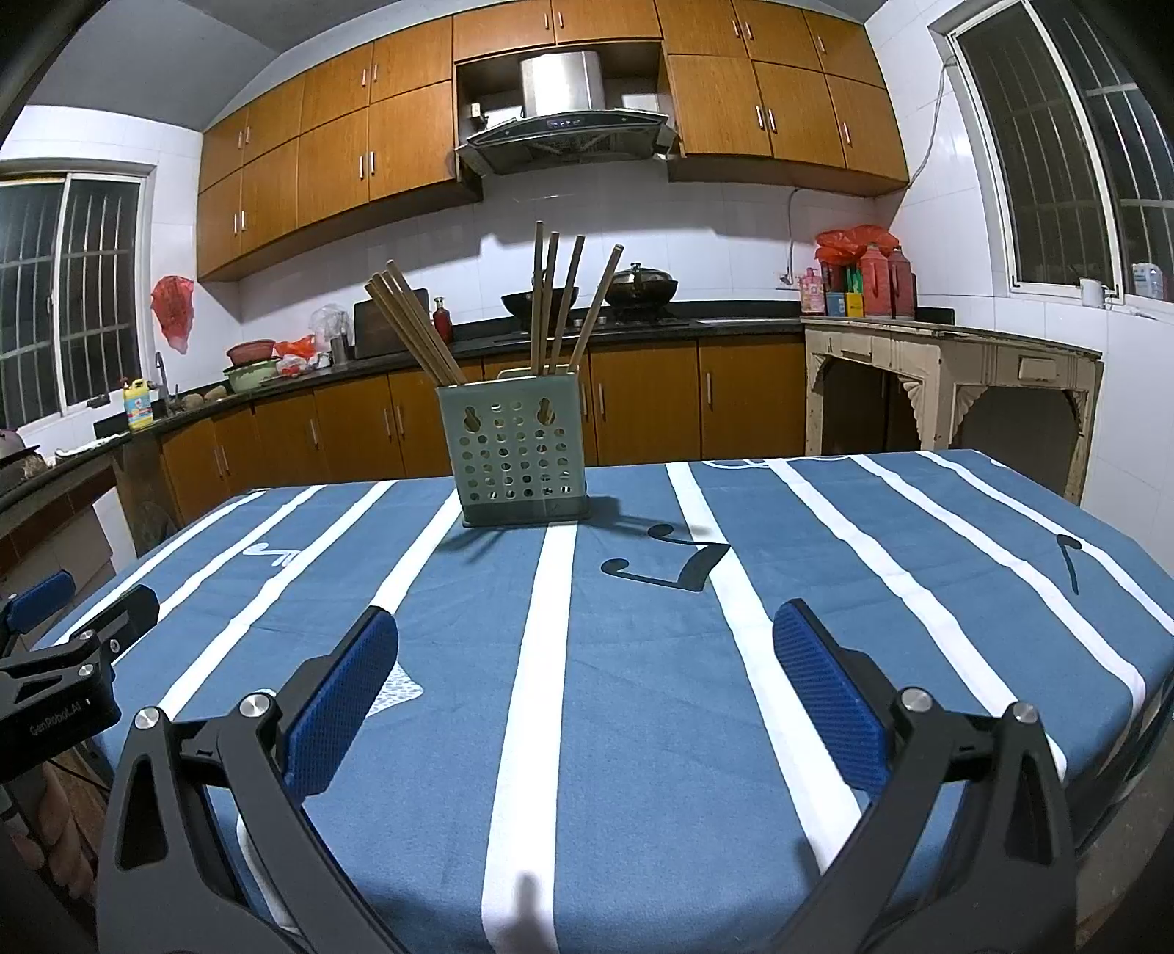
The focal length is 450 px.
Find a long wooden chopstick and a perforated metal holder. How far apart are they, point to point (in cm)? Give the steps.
Long wooden chopstick: pixel (434, 339), depth ≈ 38.0 cm
Perforated metal holder: pixel (515, 428), depth ≈ 41.1 cm
Difference in the image plane ≈ 10.8 cm
Depth difference = 41.1 - 38.0 = 3.1 cm
Straight-line distance = sqrt(difference in the image plane^2 + depth difference^2) = sqrt(10.8^2 + 3.1^2) = 11.2 cm
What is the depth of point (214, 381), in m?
1.88
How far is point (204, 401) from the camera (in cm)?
170.2
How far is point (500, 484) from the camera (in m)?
0.43
